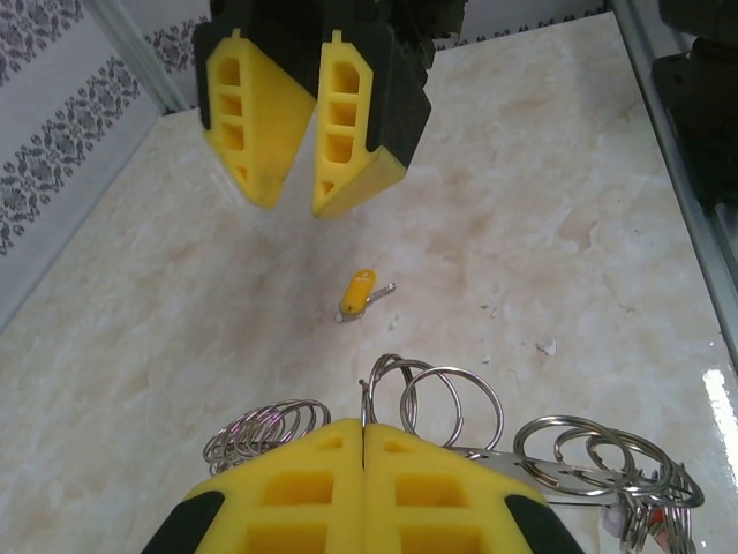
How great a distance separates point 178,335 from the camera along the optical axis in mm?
436

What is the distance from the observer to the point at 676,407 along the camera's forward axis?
26.2 centimetres

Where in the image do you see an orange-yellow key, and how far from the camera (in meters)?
[359, 292], 0.389 meters

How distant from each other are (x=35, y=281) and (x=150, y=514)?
1.383ft

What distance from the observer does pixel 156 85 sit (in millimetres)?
818

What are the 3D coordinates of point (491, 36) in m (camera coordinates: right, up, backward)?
(0.191, 0.358, -0.660)

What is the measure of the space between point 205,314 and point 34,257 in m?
0.345

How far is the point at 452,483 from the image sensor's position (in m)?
0.071

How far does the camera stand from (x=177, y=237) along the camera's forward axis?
542 mm

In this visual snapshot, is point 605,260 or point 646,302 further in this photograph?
point 605,260

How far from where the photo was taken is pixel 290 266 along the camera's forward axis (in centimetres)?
44.6

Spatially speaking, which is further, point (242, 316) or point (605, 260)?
point (242, 316)

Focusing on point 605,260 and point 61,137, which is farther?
point 61,137

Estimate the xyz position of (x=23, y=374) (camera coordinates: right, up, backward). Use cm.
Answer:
(-35.9, -9.9, -47.6)

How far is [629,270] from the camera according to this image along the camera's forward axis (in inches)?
12.82

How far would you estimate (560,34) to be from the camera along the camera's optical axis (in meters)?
0.547

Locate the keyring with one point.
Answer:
(452, 402)

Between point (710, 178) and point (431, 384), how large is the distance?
0.269 m

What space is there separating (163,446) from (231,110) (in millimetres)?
292
